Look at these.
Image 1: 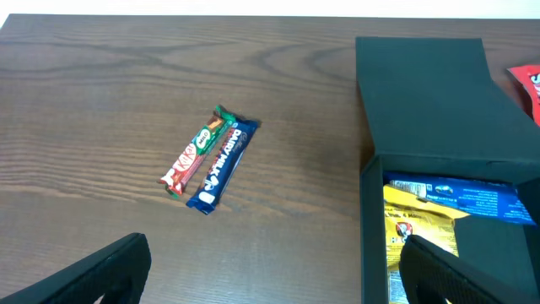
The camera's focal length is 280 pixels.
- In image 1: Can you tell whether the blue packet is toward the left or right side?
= right
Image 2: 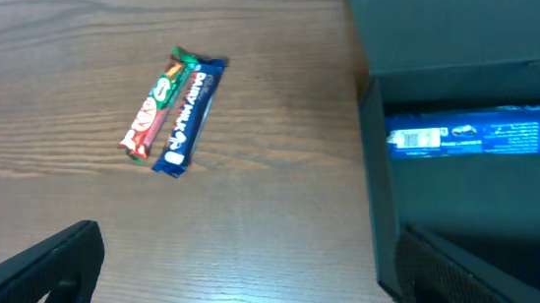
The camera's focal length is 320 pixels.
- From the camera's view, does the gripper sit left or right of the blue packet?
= right
